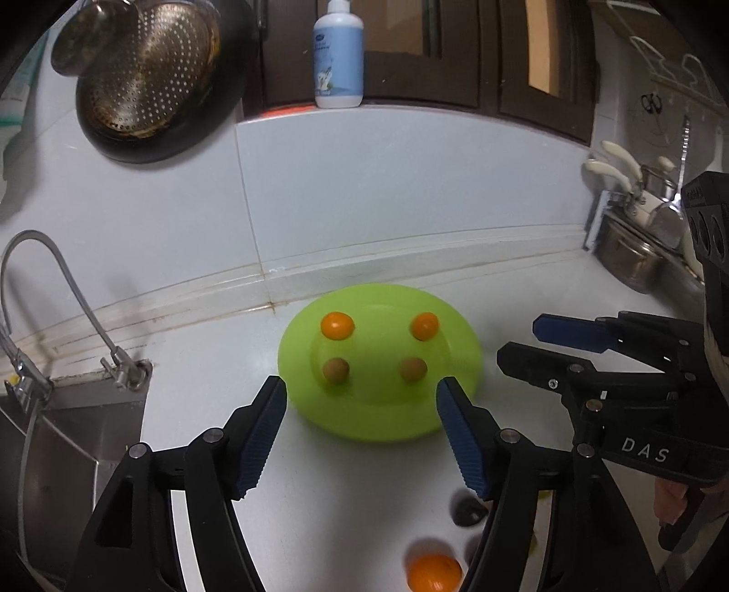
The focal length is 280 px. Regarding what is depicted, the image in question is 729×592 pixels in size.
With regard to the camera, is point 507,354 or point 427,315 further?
point 427,315

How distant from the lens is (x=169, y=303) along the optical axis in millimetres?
325

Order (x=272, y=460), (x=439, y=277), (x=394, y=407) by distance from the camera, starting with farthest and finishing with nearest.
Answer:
(x=439, y=277) > (x=394, y=407) > (x=272, y=460)

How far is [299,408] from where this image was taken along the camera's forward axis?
23.8 centimetres

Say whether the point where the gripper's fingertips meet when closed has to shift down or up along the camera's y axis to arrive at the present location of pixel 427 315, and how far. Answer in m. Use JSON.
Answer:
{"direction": "up", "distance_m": 0.027}

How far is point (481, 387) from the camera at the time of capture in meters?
0.268

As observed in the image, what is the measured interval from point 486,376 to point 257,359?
260 millimetres

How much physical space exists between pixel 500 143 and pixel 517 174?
0.235ft

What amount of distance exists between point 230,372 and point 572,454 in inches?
12.47

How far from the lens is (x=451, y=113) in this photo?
292 millimetres

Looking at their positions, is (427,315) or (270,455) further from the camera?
(427,315)

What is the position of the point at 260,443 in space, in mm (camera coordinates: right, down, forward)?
(-34, 45, 82)

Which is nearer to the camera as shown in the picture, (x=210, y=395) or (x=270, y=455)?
(x=270, y=455)

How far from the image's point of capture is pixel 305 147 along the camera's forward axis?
0.273 m

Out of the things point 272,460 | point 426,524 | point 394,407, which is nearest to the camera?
point 426,524

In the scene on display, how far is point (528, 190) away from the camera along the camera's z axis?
1.296ft

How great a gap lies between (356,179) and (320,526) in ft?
1.189

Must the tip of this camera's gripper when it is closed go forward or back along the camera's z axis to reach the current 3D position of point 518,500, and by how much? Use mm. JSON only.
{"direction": "back", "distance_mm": 83}

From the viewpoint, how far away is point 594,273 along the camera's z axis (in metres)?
0.443

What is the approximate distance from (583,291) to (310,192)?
0.489m

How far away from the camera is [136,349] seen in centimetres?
31.3

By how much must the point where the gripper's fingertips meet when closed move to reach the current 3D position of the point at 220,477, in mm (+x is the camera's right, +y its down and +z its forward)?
(-38, 11, -72)

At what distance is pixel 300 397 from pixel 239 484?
191 mm

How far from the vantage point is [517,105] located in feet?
1.128

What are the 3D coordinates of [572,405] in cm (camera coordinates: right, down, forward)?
(7.8, 3.5, 7.7)

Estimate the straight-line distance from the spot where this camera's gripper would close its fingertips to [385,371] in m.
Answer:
0.160

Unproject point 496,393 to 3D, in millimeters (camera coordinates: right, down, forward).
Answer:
(143, 89, 260)
